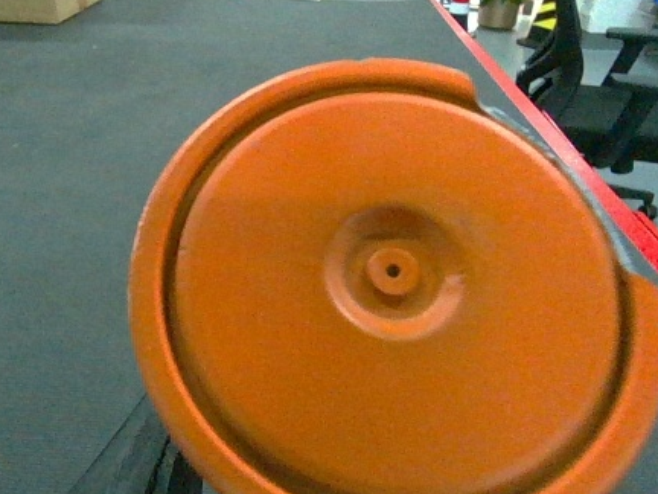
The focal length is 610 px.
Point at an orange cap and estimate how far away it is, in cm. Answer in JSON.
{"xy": [401, 349], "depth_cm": 6.6}
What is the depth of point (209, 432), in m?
0.067
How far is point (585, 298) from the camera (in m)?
0.065
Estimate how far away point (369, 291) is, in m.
0.066
